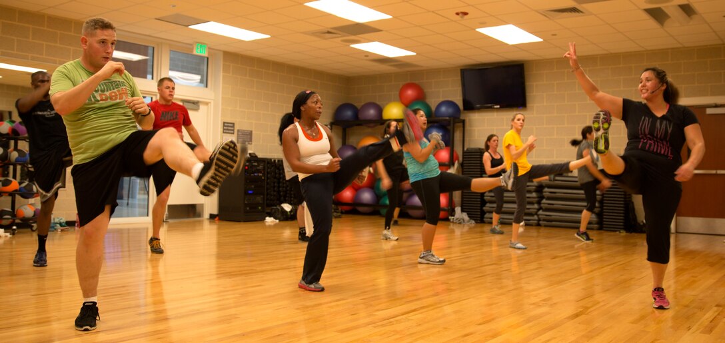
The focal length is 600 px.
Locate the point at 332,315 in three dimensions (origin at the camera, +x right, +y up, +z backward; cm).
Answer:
(-18, -83, -346)

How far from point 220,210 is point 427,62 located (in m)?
4.83

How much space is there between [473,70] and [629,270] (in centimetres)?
674

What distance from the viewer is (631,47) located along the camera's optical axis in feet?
32.6

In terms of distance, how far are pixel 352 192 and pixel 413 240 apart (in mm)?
4468

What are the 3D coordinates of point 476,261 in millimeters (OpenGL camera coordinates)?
(1117, -885, -5883)

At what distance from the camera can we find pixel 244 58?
37.0ft

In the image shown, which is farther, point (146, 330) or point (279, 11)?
point (279, 11)

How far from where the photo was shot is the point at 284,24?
8828 mm

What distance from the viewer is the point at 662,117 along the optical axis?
3.73 meters

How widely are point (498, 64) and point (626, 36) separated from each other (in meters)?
2.68

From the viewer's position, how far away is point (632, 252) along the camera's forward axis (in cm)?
702

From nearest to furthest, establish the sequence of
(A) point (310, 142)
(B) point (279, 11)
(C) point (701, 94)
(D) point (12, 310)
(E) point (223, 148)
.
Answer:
(E) point (223, 148)
(D) point (12, 310)
(A) point (310, 142)
(B) point (279, 11)
(C) point (701, 94)

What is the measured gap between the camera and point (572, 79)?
1086cm

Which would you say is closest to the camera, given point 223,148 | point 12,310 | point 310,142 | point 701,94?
point 223,148

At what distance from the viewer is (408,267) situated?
538 cm

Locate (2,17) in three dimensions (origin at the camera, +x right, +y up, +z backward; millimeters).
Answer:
(-4807, 2055, -7984)

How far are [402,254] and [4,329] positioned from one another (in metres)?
3.98

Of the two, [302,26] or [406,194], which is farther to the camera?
[406,194]

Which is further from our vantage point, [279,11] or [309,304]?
[279,11]

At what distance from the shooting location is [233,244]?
6.91m

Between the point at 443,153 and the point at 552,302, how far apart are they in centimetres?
740

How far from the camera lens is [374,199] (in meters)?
11.7
